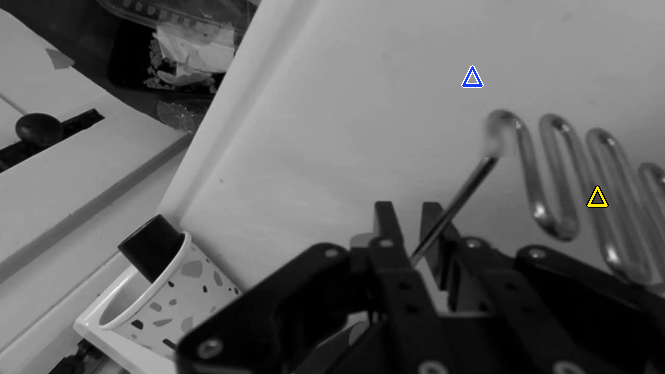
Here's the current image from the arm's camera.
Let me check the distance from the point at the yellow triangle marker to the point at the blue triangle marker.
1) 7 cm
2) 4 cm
1)

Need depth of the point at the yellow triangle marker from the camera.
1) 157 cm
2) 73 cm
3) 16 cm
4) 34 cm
3)

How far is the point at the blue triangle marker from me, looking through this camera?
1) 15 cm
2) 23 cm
1)

